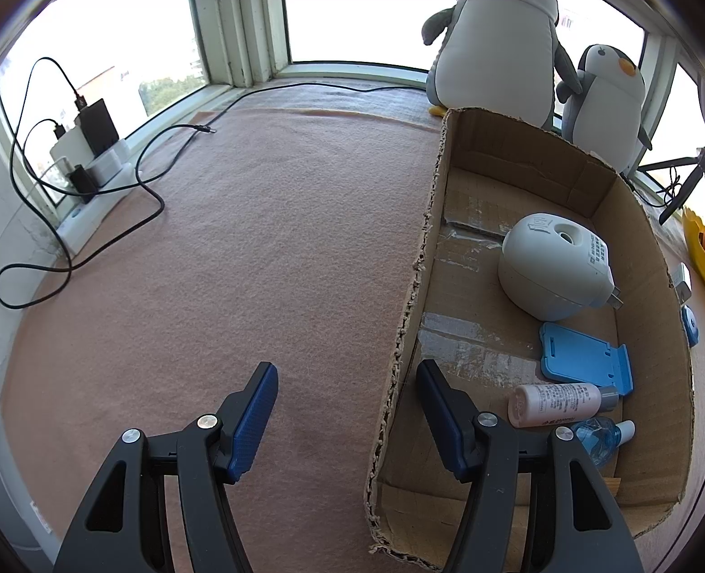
Question: How far is pixel <361, 288> from where the picture was taken (metres)?
Answer: 0.156

Question: From the camera's point of view, which is nearer: pixel <288, 79> or pixel <506, 204>?
Answer: pixel <506, 204>

Question: What's the distance from my viewpoint to pixel <291, 225> (metres)?
Answer: 0.184

Question: Find the distance between pixel <530, 89> and the camera. Use metres.
Answer: 0.222

Question: Tell me how far into the scene pixel <282, 225> sits, measured from the camera. Use metres.
Answer: 0.185

Question: If you measured straight from pixel <288, 79> to pixel <506, 204> with a ruler, what would you get (metres)?
Answer: 0.450

